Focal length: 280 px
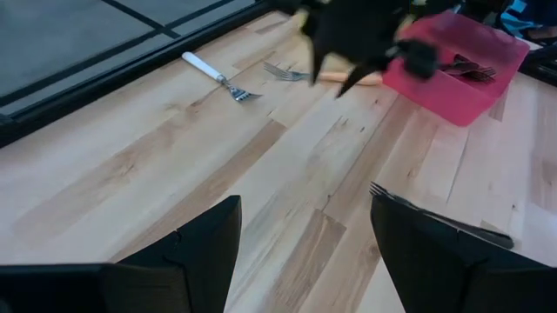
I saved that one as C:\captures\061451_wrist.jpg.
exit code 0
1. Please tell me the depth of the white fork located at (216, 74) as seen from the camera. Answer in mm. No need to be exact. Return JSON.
{"estimate_mm": 435}
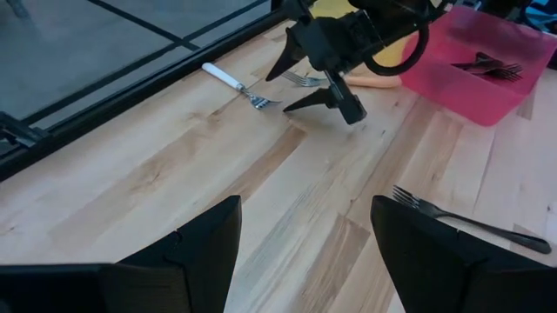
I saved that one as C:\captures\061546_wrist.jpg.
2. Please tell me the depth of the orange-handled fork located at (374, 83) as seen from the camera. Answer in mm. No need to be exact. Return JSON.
{"estimate_mm": 468}
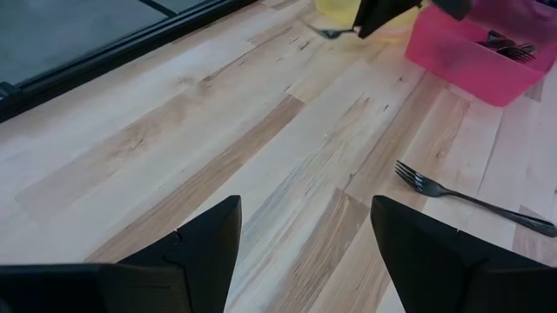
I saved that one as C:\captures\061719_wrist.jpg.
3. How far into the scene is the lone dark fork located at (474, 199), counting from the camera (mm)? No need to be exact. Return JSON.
{"estimate_mm": 301}
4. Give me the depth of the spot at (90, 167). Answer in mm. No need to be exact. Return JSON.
{"estimate_mm": 277}
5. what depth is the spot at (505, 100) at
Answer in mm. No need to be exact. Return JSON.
{"estimate_mm": 395}
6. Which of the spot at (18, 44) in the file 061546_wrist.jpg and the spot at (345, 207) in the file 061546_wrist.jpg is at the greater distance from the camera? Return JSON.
{"estimate": "spot at (18, 44) in the file 061546_wrist.jpg"}
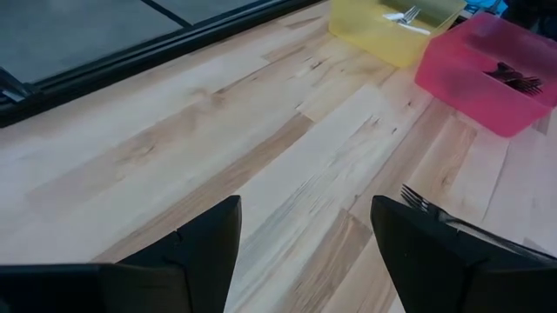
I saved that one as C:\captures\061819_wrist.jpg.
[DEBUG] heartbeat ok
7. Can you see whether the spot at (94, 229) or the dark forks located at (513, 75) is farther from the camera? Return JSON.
{"estimate": "dark forks located at (513, 75)"}
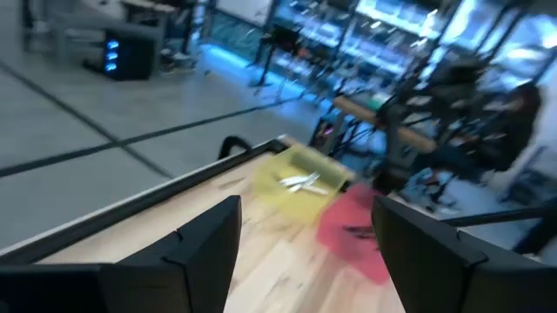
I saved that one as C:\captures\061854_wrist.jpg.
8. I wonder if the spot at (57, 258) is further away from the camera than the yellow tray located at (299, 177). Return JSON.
{"estimate": false}
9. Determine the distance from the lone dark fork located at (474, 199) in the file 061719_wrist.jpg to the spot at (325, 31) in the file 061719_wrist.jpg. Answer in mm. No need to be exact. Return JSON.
{"estimate_mm": 343}
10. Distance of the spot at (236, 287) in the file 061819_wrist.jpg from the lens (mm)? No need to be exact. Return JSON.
{"estimate_mm": 232}
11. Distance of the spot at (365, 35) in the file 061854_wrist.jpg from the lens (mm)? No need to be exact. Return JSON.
{"estimate_mm": 4119}
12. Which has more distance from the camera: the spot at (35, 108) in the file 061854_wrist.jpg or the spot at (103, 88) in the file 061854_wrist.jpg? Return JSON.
{"estimate": "spot at (103, 88) in the file 061854_wrist.jpg"}
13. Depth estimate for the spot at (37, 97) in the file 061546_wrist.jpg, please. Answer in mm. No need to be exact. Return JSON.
{"estimate_mm": 1571}
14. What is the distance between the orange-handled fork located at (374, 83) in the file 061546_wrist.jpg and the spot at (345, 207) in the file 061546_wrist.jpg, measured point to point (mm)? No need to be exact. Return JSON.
{"estimate_mm": 247}
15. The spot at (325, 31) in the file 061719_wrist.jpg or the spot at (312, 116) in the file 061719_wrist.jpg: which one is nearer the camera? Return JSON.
{"estimate": "spot at (312, 116) in the file 061719_wrist.jpg"}
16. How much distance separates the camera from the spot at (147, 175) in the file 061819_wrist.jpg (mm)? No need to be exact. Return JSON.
{"estimate_mm": 286}
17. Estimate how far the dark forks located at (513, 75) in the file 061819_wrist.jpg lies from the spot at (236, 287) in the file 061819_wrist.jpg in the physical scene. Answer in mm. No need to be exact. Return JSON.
{"estimate_mm": 597}
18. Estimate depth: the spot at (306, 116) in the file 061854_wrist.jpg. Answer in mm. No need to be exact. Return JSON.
{"estimate_mm": 4233}
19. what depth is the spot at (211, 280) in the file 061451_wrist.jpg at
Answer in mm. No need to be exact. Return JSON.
{"estimate_mm": 74}
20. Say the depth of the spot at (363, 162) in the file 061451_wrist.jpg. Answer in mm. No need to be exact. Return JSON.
{"estimate_mm": 372}
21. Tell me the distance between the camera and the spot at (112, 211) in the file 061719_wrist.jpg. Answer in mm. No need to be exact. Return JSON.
{"estimate_mm": 252}
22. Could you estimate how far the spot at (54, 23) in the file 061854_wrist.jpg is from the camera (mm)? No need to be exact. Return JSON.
{"estimate_mm": 2612}
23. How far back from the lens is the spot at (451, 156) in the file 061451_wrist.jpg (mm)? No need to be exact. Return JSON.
{"estimate_mm": 402}
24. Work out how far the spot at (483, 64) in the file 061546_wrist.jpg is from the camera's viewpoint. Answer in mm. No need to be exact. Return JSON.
{"estimate_mm": 528}
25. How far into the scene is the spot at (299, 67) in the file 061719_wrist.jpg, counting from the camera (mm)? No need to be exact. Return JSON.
{"estimate_mm": 411}
